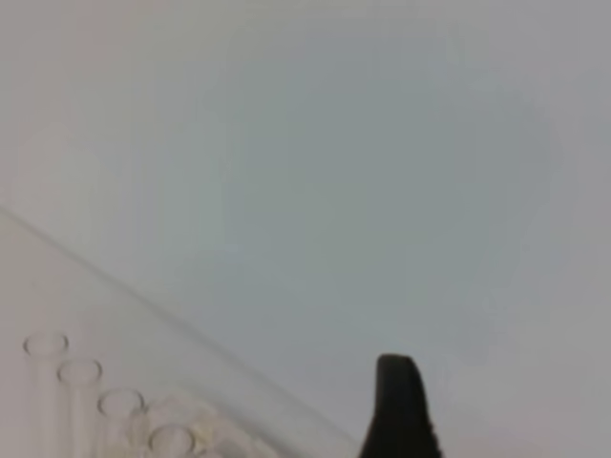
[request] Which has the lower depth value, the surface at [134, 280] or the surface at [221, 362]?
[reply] the surface at [221, 362]
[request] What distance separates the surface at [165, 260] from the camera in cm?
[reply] 44.2 cm
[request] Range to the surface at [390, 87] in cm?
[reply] 29.5 cm
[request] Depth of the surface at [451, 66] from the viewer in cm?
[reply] 27.5 cm
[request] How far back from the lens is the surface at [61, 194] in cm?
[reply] 50.7 cm
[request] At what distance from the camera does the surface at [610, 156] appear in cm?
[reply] 25.1 cm
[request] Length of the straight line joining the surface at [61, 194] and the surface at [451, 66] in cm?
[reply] 36.3 cm
